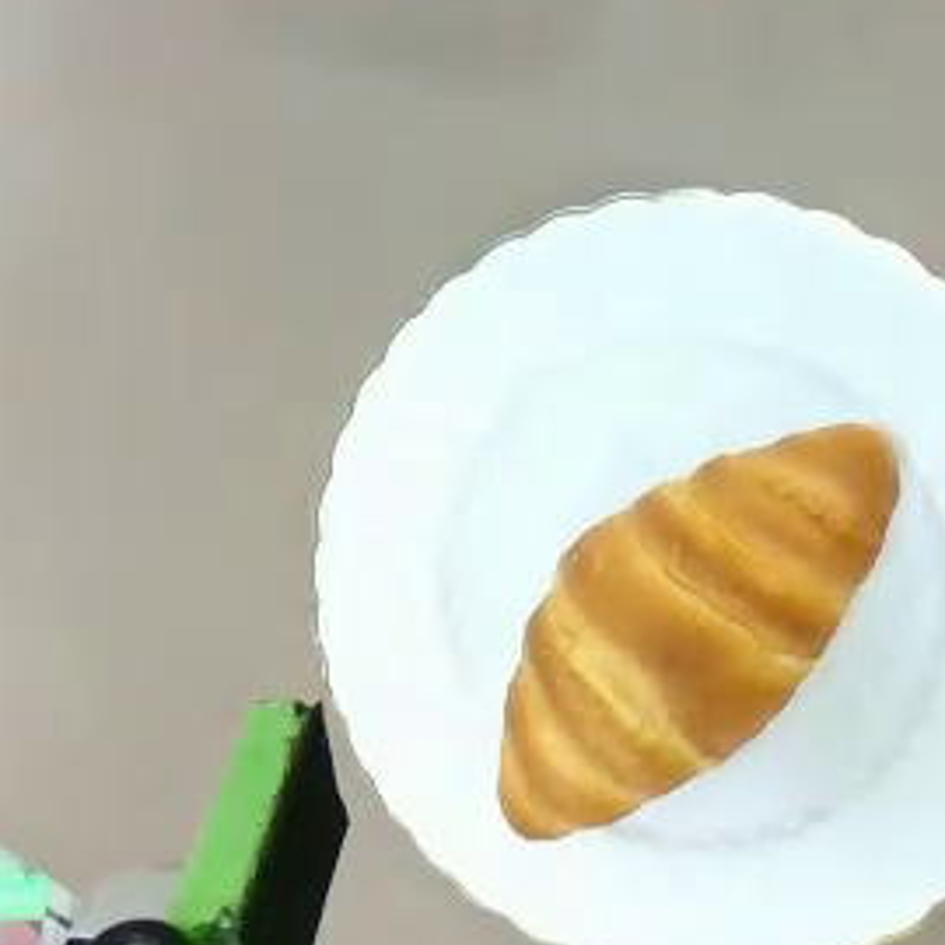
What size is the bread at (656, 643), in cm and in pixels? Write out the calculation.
Actual span ≈ 12.3 cm
Edges: (506, 738), (897, 493)
Span in pixels = √((897 − 506)² + (738 − 493)²) = 461 px
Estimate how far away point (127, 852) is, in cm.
41.3
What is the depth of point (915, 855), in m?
0.323
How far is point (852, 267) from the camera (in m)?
0.329
